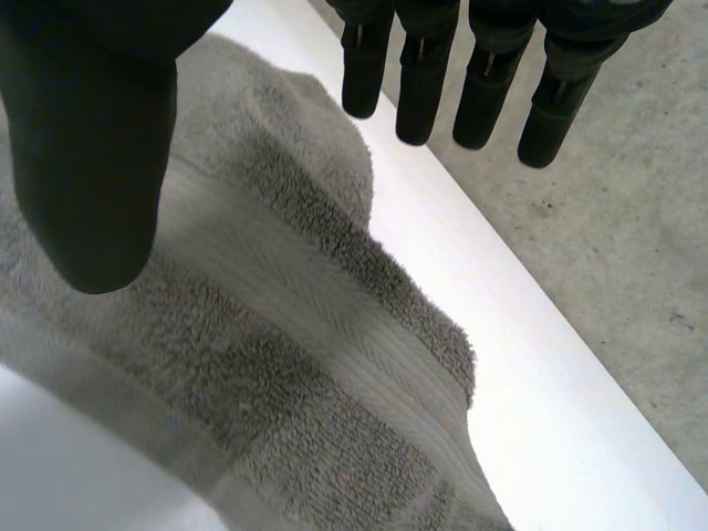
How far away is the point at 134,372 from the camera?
153 mm

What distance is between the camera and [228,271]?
165 millimetres

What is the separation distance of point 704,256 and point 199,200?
22.86 inches

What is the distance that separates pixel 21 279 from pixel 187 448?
0.081 m

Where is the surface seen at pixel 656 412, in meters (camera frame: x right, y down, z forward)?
(0.397, 0.195, 0.559)

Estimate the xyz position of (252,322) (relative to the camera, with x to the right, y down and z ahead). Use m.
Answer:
(-0.037, 0.023, 0.167)

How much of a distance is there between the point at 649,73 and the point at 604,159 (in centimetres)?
10.5

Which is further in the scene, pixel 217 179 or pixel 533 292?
pixel 533 292

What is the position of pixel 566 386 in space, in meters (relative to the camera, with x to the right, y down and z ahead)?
(0.225, 0.130, 0.450)

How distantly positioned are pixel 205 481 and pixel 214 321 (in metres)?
0.058

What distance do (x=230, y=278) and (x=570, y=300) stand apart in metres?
0.557

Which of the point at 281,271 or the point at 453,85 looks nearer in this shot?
the point at 281,271

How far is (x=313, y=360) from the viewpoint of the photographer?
0.583ft

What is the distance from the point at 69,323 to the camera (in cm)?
14.8

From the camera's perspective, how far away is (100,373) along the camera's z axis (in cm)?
14.9

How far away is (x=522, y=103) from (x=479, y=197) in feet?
0.457

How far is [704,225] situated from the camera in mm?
500

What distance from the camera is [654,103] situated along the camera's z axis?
50.8 cm

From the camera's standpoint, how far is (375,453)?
183mm

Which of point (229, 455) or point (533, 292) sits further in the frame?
point (533, 292)

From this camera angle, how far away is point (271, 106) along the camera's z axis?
8.11 inches
